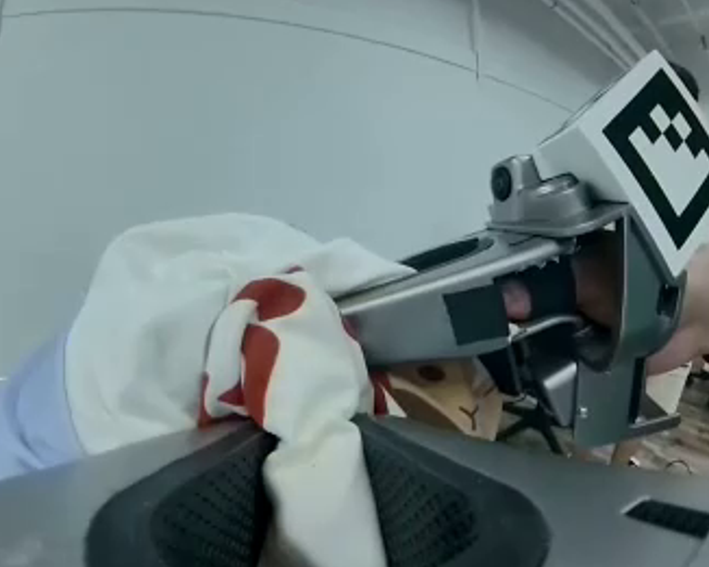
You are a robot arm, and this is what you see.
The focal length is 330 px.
What's the distance from my viewpoint to pixel x=51, y=35?
Answer:
0.77 m
For pixel x=407, y=200 and pixel x=201, y=164, which is farther from the camera?
Answer:
Pixel x=407, y=200
In this picture, how far from the camera is pixel x=333, y=77?
Answer:
1.43 m
In this picture, how far from the camera is pixel x=303, y=44?
Answer:
1.32 m
Of pixel x=320, y=55 and pixel x=44, y=107, which lies nearer to the camera?
Answer:
Pixel x=44, y=107
Tell me the distance between pixel x=407, y=200 and pixel x=303, y=44.
Answer:
0.96 m
